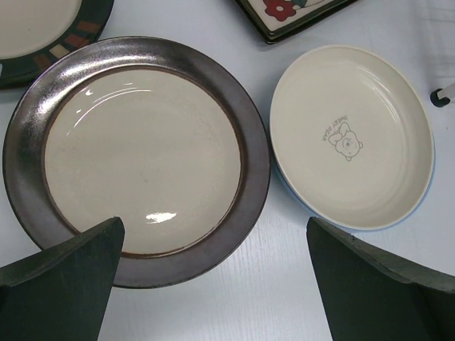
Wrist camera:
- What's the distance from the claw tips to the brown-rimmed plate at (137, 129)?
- about 17.6 centimeters
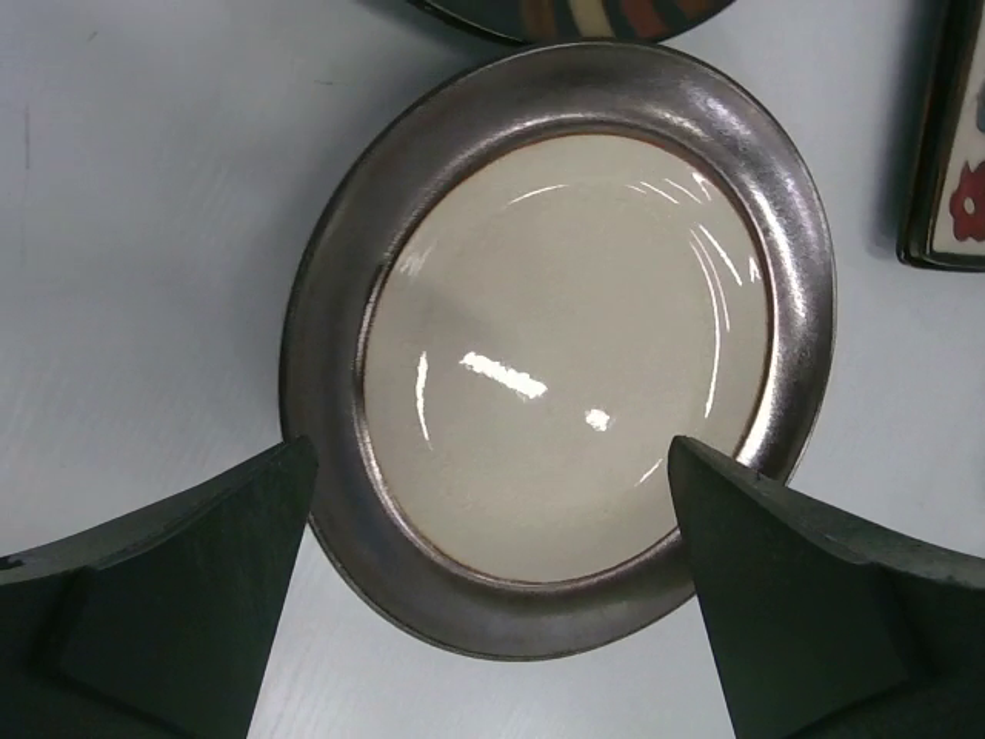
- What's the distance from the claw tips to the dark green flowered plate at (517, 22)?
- about 12.8 centimeters
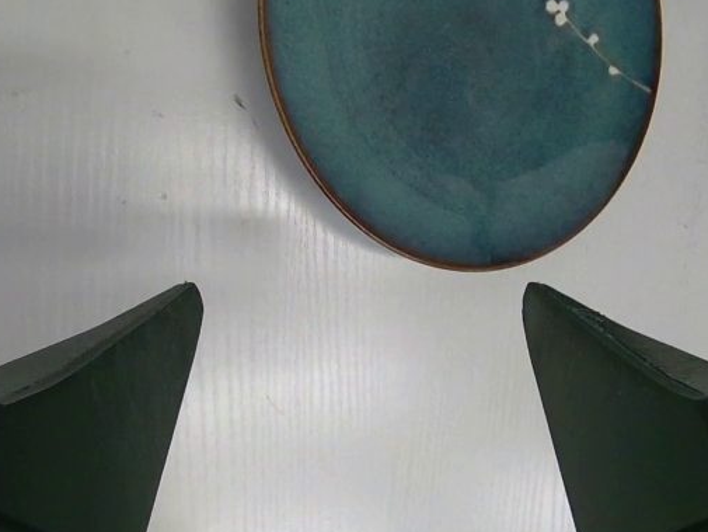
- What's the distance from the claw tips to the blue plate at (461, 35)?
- about 16.7 centimeters
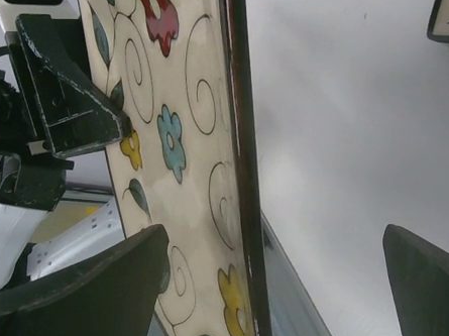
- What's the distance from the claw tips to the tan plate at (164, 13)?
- about 9.7 centimeters
